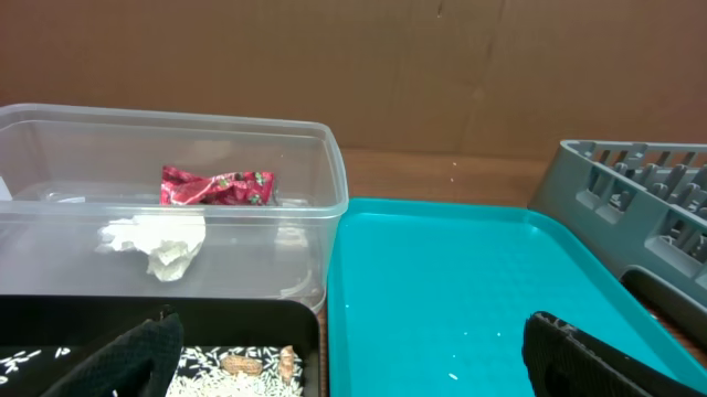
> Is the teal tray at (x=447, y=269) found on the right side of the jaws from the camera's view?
Yes.
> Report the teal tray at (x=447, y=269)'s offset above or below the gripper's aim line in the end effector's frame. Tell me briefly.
Go 6.2 inches down.
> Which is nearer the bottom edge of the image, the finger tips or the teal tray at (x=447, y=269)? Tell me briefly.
The finger tips are nearer the bottom of the image than the teal tray at (x=447, y=269).
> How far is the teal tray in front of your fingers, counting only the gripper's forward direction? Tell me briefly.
About 9.2 inches.
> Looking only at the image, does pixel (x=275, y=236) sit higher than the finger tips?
Yes.
